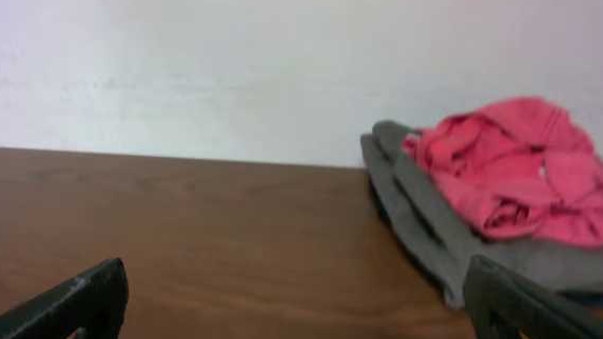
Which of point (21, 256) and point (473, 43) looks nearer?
point (21, 256)

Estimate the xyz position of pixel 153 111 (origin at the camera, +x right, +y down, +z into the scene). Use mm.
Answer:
(-279, -110, 632)

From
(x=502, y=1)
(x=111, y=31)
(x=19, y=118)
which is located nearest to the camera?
(x=502, y=1)

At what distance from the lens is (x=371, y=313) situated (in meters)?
0.350

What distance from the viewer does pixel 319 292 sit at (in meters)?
0.375

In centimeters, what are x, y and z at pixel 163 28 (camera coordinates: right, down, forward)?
(-23.3, -23.8, 56.4)

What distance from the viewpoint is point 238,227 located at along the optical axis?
1.555ft

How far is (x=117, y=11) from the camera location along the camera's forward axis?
1.837 ft

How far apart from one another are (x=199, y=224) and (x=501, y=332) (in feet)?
1.452

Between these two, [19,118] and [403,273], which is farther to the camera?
[19,118]

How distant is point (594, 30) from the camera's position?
510 millimetres

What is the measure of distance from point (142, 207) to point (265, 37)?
0.333 meters

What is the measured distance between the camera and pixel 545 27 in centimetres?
51.4

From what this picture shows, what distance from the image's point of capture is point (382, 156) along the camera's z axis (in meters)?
0.468

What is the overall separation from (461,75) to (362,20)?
0.602 feet

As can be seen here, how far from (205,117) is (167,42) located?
5.60 inches

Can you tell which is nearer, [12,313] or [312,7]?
[12,313]

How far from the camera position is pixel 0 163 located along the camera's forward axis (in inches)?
25.35

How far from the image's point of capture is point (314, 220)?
0.495m

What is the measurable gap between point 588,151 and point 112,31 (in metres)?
0.721

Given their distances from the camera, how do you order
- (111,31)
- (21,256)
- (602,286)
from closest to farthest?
(602,286) → (21,256) → (111,31)

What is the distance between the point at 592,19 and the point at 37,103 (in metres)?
0.965

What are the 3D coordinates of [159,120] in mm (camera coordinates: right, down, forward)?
(-270, -93, 640)
